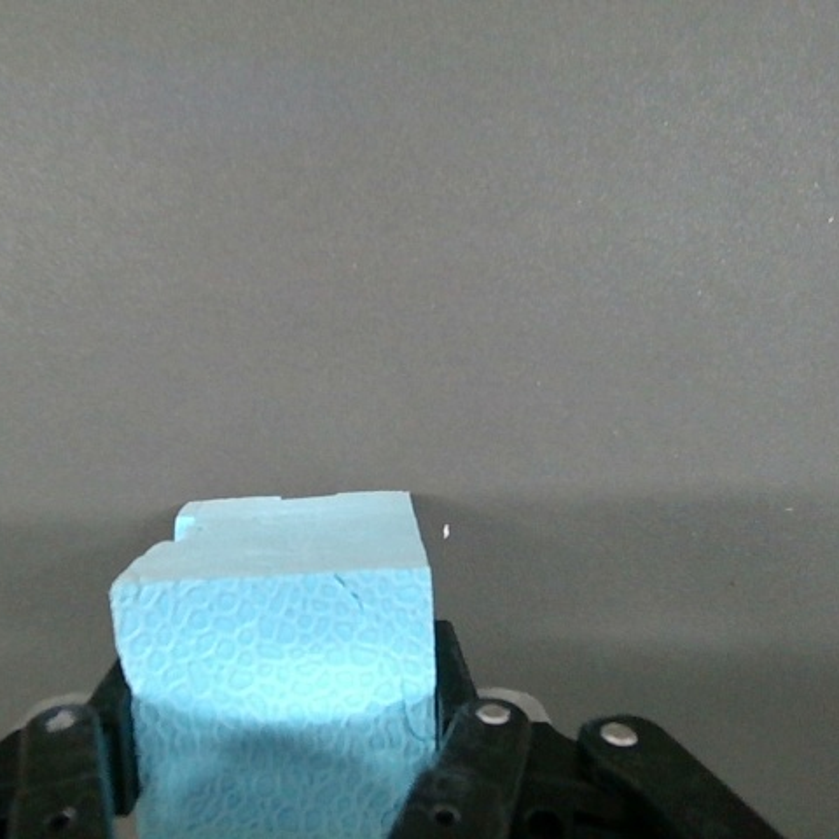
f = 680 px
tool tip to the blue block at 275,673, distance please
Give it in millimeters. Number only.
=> 41
